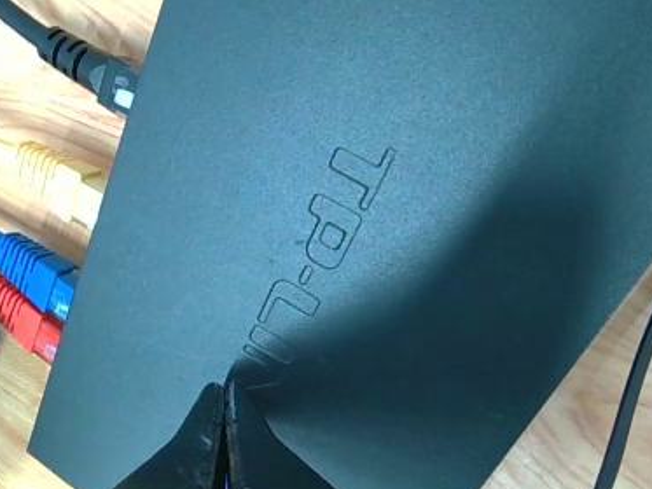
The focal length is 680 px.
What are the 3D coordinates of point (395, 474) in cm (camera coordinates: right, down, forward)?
(1.4, 4.7, 13.6)

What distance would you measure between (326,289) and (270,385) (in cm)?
2.6

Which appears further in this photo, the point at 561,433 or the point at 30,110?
the point at 30,110

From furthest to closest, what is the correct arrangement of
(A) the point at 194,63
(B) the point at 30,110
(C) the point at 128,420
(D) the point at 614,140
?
(B) the point at 30,110
(C) the point at 128,420
(A) the point at 194,63
(D) the point at 614,140

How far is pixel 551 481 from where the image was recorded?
152mm

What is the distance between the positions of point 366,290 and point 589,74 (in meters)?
0.051

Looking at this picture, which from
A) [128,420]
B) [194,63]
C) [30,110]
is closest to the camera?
[194,63]

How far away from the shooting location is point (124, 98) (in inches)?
5.68

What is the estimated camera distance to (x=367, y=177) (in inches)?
4.91

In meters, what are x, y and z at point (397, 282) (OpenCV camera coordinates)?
(0.013, 0.007, 0.127)

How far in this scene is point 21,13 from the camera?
0.159 meters

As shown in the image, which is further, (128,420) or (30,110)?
(30,110)

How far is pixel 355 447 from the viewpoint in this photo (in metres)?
0.138

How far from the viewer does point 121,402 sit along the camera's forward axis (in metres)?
0.156

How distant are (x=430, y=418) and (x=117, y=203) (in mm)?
79

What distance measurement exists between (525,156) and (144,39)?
0.095m

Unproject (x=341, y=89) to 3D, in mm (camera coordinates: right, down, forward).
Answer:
(2, -27, 123)

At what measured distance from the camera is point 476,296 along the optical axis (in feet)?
0.404

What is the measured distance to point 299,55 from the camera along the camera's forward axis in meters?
0.124

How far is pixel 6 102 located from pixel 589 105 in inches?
5.76

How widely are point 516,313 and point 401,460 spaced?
38mm

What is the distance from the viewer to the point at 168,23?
13.2cm

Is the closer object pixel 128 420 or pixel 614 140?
pixel 614 140
